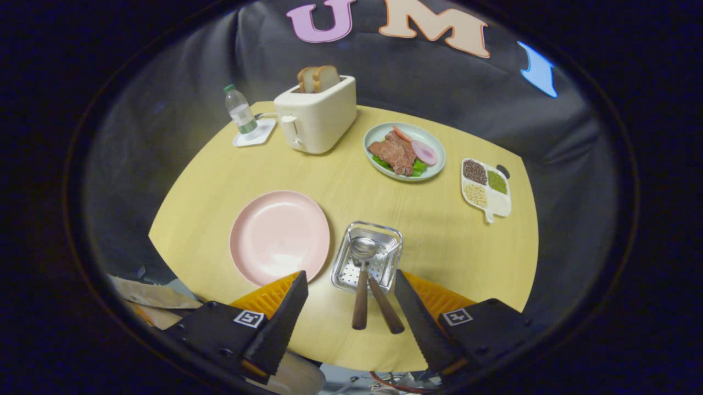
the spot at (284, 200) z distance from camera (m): 0.346
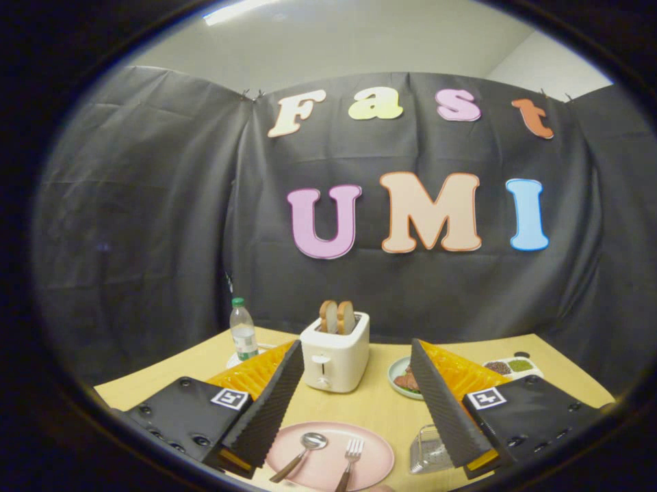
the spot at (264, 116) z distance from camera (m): 0.925
